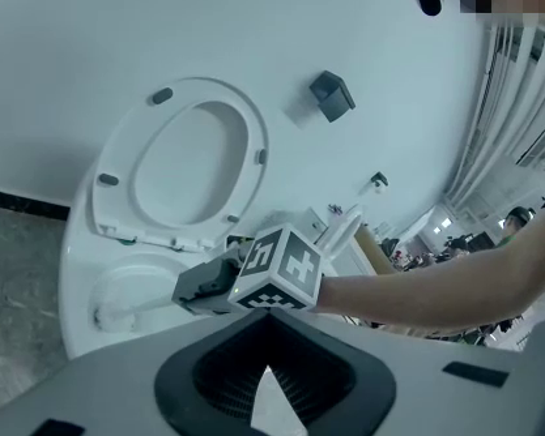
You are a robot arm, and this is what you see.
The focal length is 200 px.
[INFO] estimated 3D distance, the brush at 119,315 to pixel 171,293 (millimetres): 168
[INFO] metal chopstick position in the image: not in this picture
[INFO] which farther pixel 293,142 vs pixel 130,319: pixel 293,142
